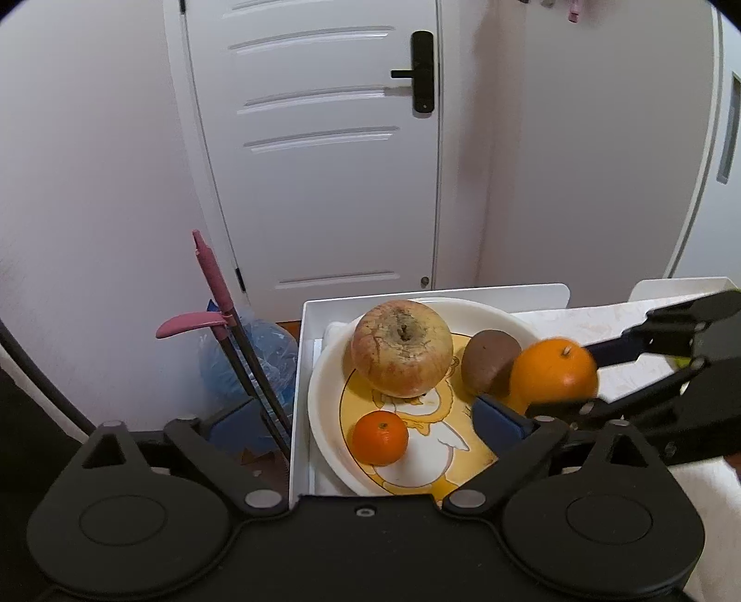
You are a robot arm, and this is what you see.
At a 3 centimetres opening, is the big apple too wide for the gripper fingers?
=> yes
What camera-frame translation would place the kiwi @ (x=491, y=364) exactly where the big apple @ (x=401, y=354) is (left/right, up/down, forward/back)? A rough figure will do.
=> 7 centimetres to the left, 1 centimetre up and 2 centimetres back
